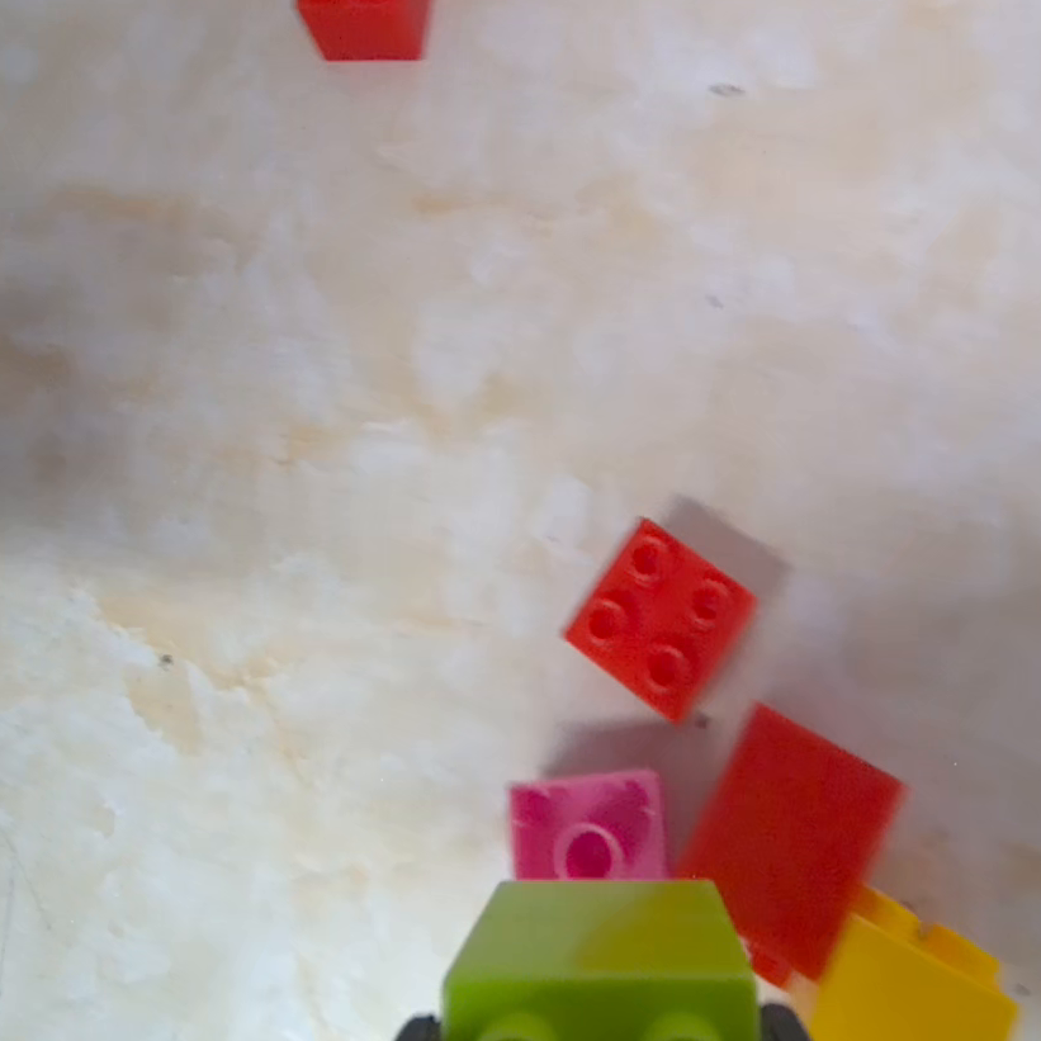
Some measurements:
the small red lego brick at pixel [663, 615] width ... 0.031 m
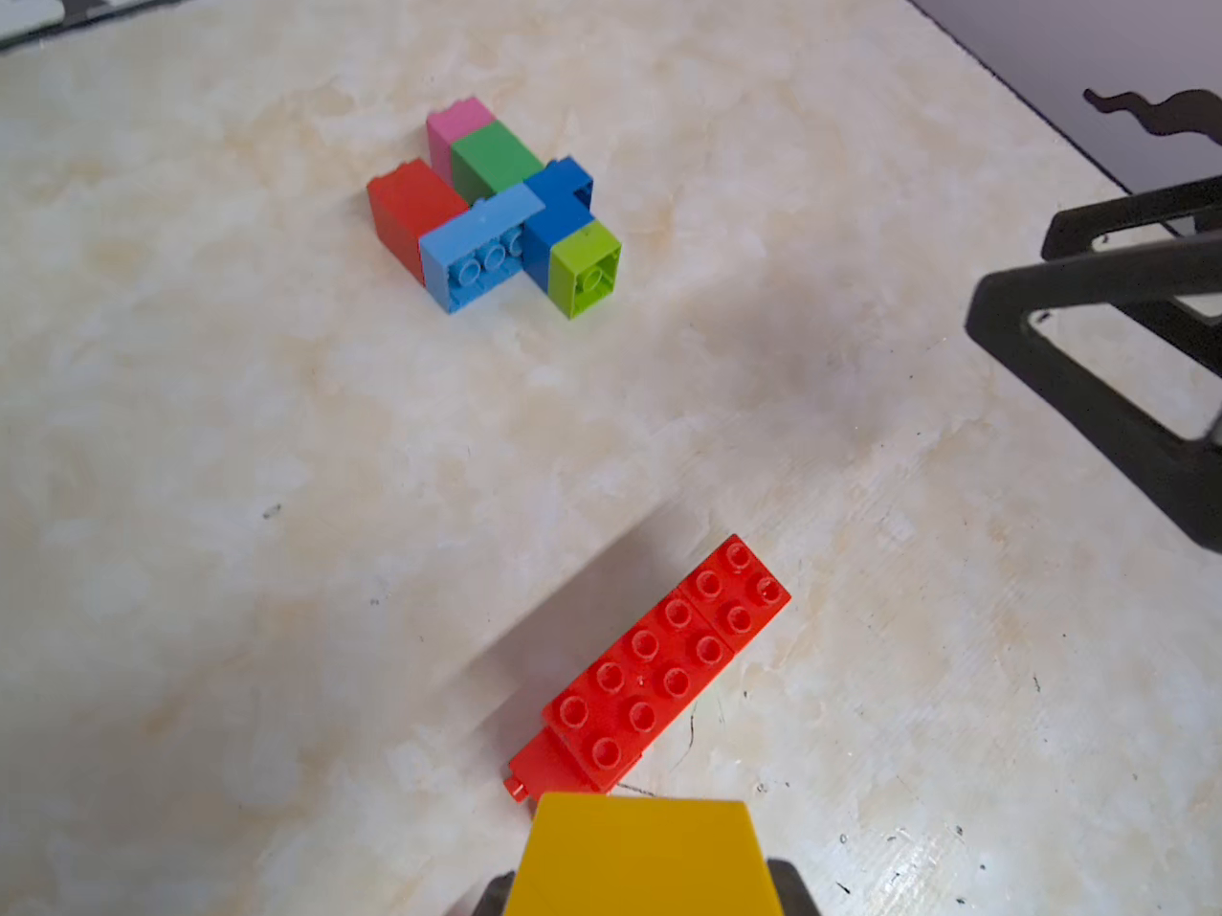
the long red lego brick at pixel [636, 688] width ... 0.032 m
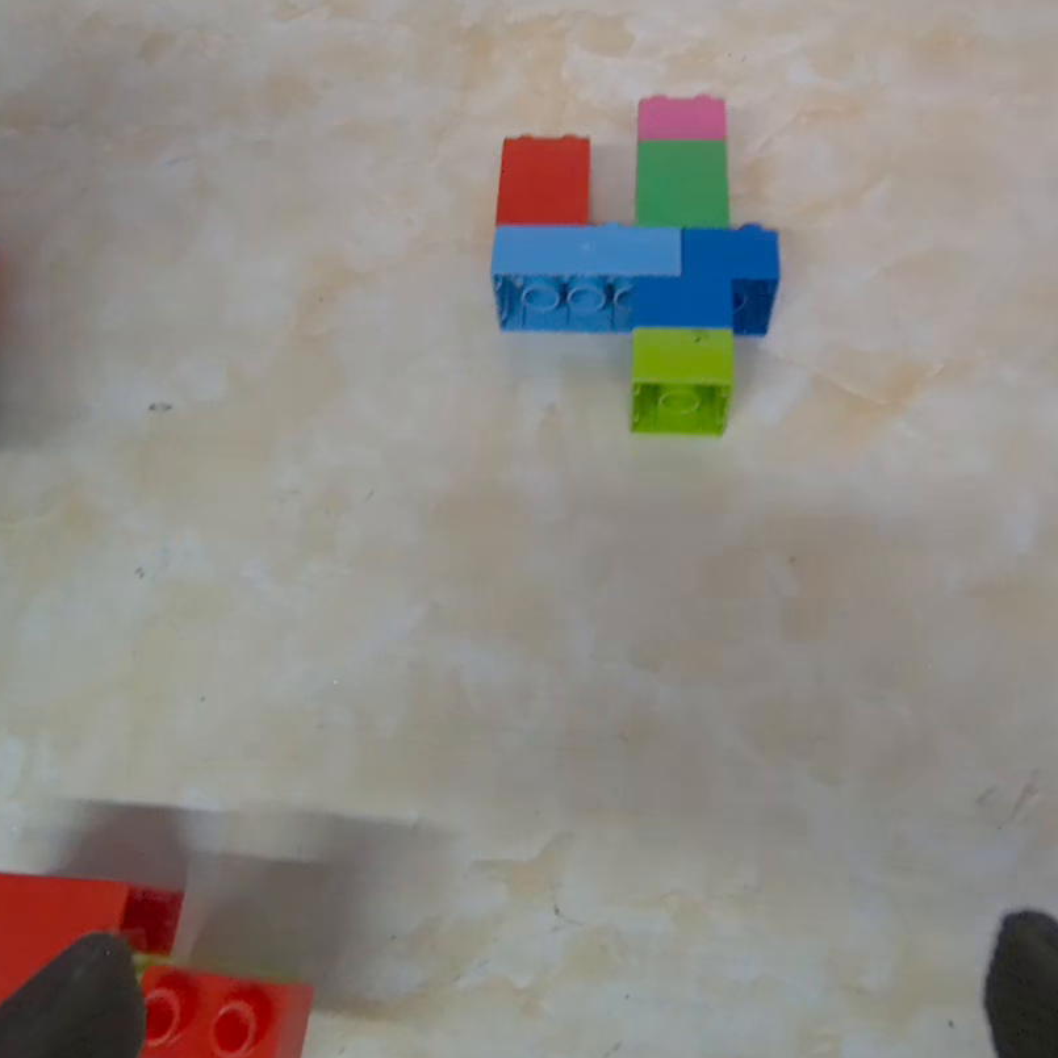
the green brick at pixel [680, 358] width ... 0.030 m
